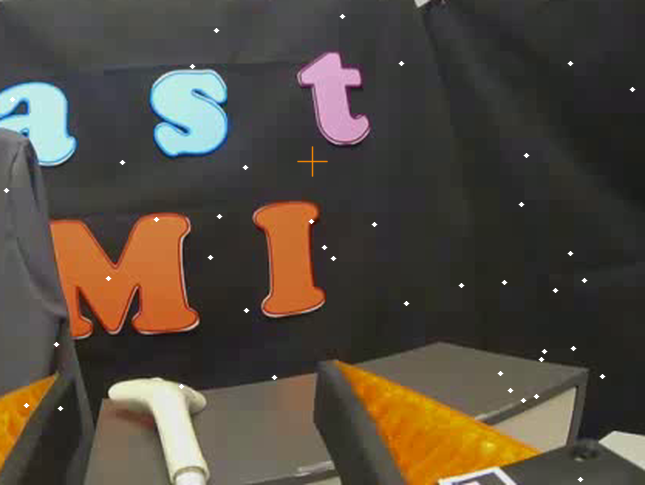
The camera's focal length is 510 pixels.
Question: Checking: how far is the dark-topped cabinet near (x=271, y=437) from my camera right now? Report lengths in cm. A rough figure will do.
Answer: 49 centimeters

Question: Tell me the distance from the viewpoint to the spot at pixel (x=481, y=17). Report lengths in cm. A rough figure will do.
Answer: 132 centimeters

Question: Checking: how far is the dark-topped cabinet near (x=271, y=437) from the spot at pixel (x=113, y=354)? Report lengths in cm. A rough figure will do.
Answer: 78 centimeters

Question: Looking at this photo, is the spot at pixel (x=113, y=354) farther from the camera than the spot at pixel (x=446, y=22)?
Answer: Nope

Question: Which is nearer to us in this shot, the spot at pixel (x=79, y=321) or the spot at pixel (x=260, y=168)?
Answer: The spot at pixel (x=79, y=321)

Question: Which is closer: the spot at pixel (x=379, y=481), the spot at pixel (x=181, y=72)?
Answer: The spot at pixel (x=379, y=481)

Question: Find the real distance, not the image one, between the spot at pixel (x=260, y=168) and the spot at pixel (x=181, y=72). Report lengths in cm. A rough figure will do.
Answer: 37 centimeters

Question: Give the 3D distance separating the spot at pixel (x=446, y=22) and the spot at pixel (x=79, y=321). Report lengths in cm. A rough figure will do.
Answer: 146 centimeters

